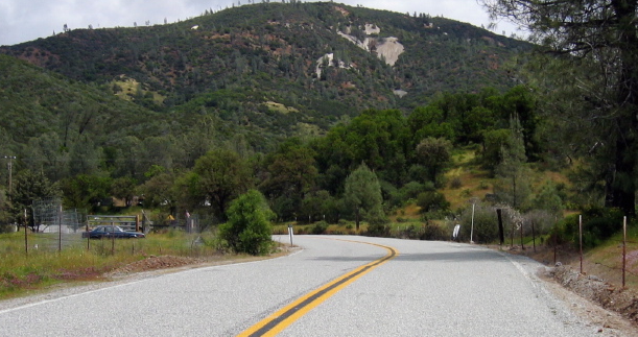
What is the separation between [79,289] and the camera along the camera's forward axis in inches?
448

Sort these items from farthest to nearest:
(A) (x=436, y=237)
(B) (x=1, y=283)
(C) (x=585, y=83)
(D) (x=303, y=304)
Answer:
(A) (x=436, y=237), (C) (x=585, y=83), (B) (x=1, y=283), (D) (x=303, y=304)

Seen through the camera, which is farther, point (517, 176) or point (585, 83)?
point (517, 176)

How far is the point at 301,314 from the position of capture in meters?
8.17

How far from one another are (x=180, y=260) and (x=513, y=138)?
50053 mm

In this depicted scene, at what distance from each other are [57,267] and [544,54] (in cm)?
1601

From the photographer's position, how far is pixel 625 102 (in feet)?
66.2

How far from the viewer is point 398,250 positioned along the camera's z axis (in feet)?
90.6

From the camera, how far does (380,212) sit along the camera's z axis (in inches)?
2862

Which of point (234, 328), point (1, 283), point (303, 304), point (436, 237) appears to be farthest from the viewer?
point (436, 237)

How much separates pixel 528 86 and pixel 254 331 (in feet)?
63.5

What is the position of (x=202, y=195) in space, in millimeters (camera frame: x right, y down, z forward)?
(-9756, 2248, 55535)

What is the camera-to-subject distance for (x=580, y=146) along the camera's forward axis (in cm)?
2287

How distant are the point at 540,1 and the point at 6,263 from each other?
54.7ft

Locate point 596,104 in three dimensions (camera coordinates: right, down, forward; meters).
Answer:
(9.44, -2.15, 21.44)

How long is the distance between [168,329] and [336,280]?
19.1 feet

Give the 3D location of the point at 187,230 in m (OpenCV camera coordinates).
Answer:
(-6.96, 3.26, 35.36)

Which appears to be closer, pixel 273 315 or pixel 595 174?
pixel 273 315

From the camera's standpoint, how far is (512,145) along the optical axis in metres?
62.1

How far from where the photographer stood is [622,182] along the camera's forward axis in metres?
20.5

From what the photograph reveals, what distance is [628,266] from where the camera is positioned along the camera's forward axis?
548 inches

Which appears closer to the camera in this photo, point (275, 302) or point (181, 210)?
point (275, 302)

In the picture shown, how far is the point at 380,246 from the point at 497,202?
1224 inches
